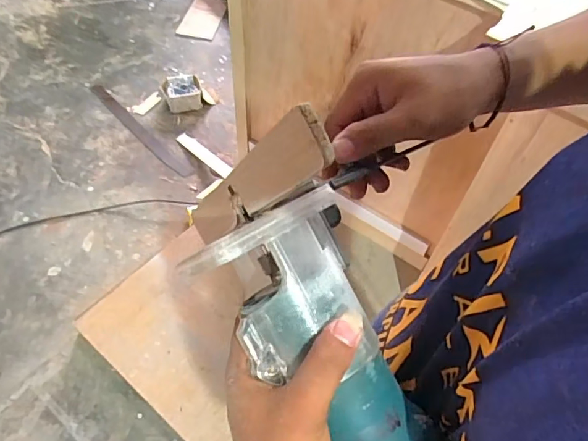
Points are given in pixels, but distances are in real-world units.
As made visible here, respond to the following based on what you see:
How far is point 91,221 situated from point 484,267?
1.652 metres

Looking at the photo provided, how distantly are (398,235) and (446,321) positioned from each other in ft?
3.906

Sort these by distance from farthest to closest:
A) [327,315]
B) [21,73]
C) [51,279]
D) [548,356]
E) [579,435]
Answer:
[21,73] > [51,279] > [327,315] > [548,356] > [579,435]

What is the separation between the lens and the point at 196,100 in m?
2.004

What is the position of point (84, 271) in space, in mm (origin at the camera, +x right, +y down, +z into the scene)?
(-706, 171, 1593)

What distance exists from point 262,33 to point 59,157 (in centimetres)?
104.5

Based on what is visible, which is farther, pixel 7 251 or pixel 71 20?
pixel 71 20

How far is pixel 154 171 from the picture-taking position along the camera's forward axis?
6.146ft

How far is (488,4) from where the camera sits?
2.858 feet

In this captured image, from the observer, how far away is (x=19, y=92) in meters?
2.086

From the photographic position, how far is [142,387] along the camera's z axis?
1.324 metres

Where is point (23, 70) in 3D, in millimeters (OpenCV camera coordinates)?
(-1247, -691, 2183)

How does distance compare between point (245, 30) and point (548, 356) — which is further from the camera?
point (245, 30)

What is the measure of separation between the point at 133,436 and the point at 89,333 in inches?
12.52

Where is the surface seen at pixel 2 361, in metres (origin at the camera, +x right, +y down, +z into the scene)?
(-0.867, 0.417, 1.406)

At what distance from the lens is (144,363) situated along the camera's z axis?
4.424ft

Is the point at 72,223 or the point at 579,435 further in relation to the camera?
the point at 72,223

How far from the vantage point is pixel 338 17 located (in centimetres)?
111.9

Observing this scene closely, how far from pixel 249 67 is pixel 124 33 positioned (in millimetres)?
1284

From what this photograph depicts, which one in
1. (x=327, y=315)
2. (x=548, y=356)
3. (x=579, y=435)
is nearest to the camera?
(x=579, y=435)

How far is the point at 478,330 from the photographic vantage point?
0.906 ft

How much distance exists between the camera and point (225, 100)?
2196 millimetres

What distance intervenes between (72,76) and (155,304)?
4.258 ft
